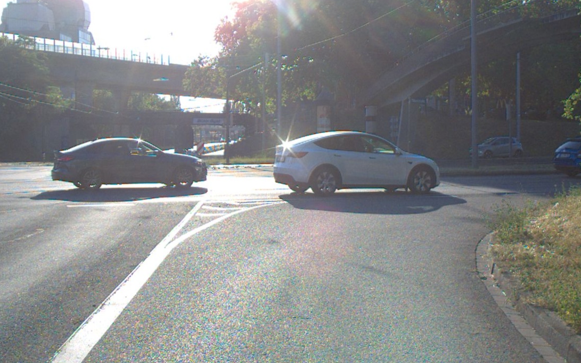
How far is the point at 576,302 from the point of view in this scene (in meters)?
6.76

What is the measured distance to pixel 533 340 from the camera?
22.3ft

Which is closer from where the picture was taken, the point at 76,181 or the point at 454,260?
the point at 454,260

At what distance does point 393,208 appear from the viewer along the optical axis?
18735 millimetres

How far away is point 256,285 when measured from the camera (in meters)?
9.17

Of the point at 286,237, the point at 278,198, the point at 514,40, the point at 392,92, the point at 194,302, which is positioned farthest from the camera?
the point at 392,92

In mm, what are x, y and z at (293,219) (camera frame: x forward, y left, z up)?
(16090, -53, -679)

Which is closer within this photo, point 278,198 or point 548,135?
point 278,198

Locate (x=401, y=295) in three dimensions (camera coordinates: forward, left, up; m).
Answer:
(8.60, -1.11, -1.08)

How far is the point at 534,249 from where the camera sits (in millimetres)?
10753

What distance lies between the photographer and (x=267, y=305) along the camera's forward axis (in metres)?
7.99

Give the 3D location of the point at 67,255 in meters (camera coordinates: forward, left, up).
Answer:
(11.27, 2.91, -0.92)

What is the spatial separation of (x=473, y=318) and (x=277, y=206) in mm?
11718

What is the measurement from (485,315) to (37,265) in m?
5.45

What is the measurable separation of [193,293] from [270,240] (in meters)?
4.56

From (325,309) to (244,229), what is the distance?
6.63 meters

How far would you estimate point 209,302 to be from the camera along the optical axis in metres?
8.00

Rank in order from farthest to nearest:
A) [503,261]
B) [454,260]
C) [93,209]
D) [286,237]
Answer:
[93,209], [286,237], [454,260], [503,261]

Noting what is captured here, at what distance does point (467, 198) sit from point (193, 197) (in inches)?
272

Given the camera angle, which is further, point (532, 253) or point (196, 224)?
point (196, 224)

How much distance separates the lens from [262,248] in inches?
468

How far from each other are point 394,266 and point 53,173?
50.8ft

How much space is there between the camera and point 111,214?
1718 cm
